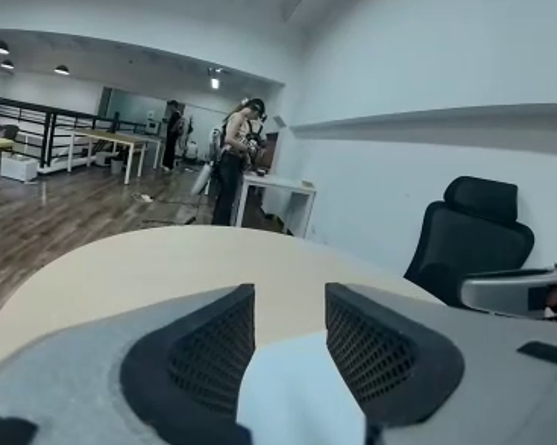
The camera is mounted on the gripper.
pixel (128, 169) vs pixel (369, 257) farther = pixel (128, 169)
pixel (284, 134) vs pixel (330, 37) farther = pixel (284, 134)
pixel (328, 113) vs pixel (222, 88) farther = pixel (222, 88)
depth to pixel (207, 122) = 15.7 ft
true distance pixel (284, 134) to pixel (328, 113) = 4.4 ft
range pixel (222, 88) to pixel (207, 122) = 2.8 ft
